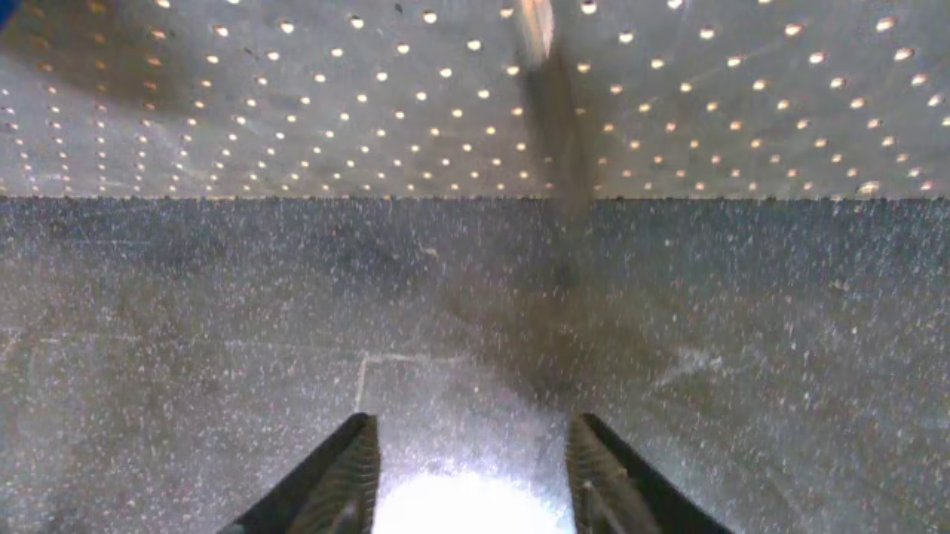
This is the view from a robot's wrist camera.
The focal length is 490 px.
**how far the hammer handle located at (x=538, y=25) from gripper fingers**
Roughly 0.133 metres

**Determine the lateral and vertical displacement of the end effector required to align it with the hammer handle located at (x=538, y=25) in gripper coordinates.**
0.020 metres right, 0.070 metres up

